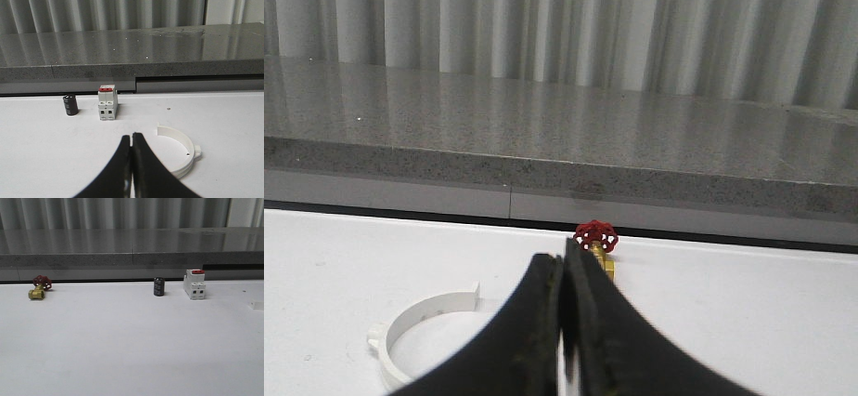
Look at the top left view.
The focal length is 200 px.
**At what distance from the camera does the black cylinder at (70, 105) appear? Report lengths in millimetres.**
Roughly 493 mm.

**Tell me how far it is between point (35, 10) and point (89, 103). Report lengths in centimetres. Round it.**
Around 77 cm, point to point.

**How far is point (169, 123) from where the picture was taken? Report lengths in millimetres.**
It's about 455 mm away.

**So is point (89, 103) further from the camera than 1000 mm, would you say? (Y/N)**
N.

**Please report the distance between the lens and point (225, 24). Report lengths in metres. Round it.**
Its depth is about 1.01 m.

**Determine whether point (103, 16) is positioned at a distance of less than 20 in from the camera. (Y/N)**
N.

